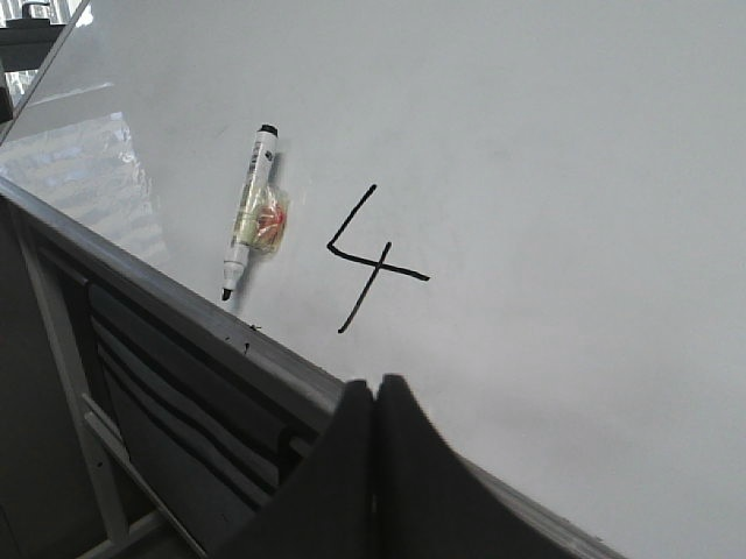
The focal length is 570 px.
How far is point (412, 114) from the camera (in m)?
0.373
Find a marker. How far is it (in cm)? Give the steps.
Pixel: (258, 177)
Edges: (227, 299), (271, 125)
Span in pixels = sqrt((271 - 227)**2 + (299 - 125)**2) = 179 px
True span ~ 13.0 cm
Distance from the camera = focal length * true span / span in pixels = 570 * 13.0 / 179 = 41.4 cm
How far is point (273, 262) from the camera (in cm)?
39.2
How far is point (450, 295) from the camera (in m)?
0.308
